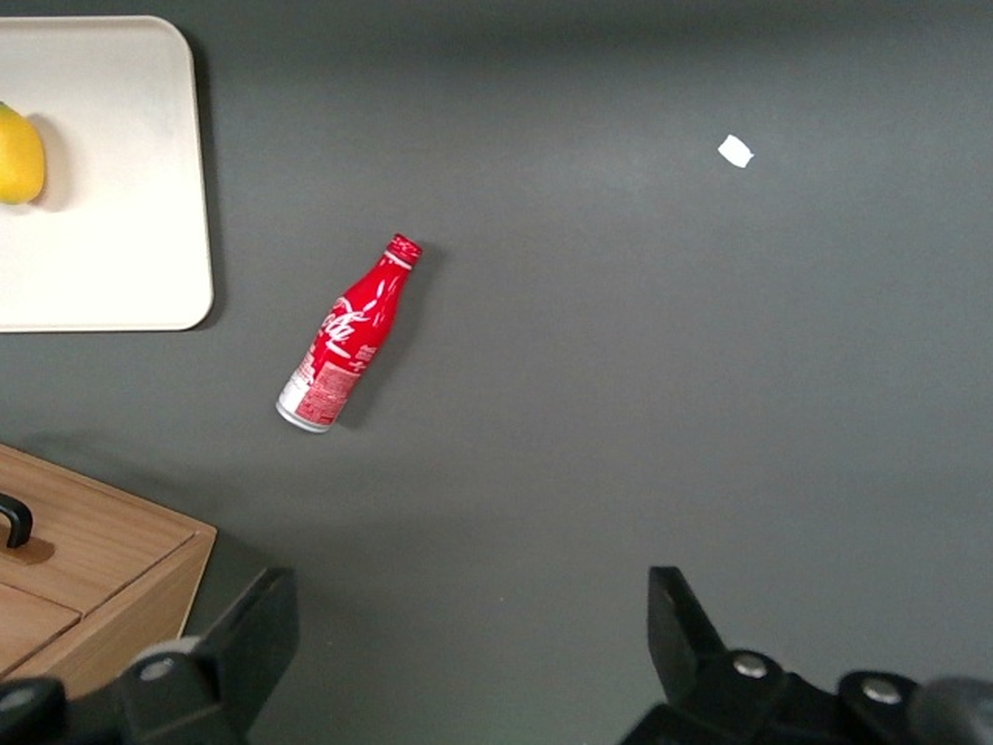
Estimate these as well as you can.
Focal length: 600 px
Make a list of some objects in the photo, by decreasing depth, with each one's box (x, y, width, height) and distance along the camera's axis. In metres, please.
- white tray: [0, 17, 213, 315]; 0.543 m
- white paper scrap: [718, 135, 36, 33]; 0.527 m
- yellow lemon: [0, 102, 45, 103]; 0.504 m
- red bottle: [276, 234, 146, 199]; 0.502 m
- wooden drawer box: [0, 445, 216, 252]; 0.460 m

